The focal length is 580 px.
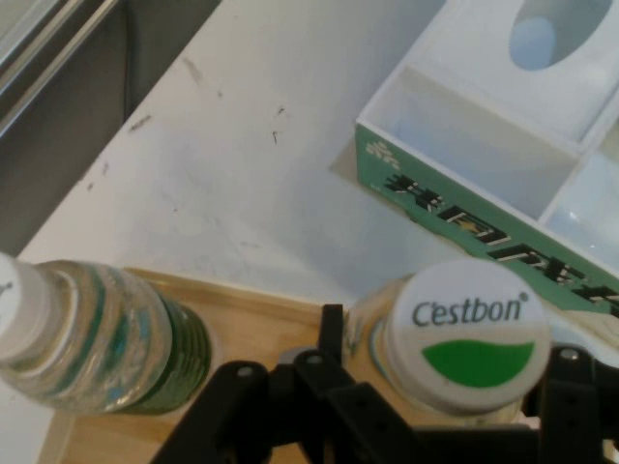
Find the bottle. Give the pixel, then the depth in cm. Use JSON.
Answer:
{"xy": [469, 337], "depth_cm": 13.5}

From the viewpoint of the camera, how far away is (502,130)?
0.998 ft

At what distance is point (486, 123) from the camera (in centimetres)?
30.9

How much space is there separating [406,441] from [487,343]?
0.046m

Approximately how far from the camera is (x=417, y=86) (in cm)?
31.9

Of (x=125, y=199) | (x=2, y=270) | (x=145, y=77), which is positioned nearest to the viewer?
(x=2, y=270)

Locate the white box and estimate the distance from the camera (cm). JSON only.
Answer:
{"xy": [503, 135], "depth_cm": 30.8}

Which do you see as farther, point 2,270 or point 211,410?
point 2,270

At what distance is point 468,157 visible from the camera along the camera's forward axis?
1.140ft

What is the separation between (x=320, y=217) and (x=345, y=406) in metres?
0.274

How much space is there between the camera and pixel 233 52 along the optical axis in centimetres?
42.7

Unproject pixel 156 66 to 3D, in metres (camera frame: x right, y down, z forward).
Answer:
(-0.197, -0.212, 0.754)

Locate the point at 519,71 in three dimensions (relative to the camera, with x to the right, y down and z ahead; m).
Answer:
(0.109, -0.084, 0.307)

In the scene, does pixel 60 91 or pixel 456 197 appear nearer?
pixel 456 197

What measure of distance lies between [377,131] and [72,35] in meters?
0.356

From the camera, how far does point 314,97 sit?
406mm

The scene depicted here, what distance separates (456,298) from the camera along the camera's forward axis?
0.139 m

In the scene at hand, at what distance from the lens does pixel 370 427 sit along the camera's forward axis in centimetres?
10.1

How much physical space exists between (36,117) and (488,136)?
0.488 metres
